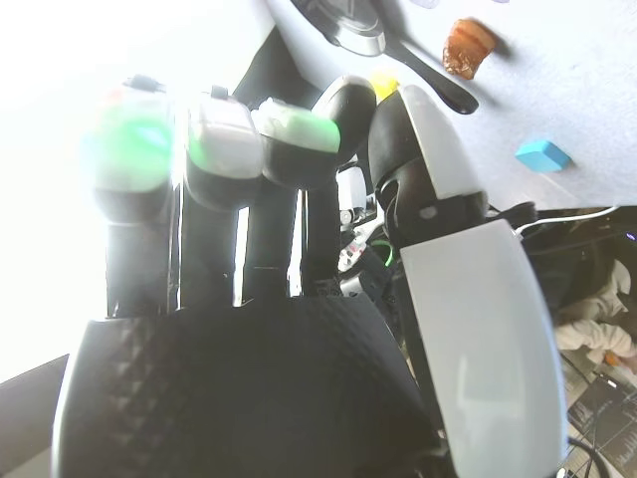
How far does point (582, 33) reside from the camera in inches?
8.54

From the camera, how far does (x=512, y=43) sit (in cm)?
26.6

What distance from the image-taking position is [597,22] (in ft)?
0.665

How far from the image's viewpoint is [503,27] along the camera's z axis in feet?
0.836

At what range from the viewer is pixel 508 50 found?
0.905ft

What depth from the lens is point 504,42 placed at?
0.270 m
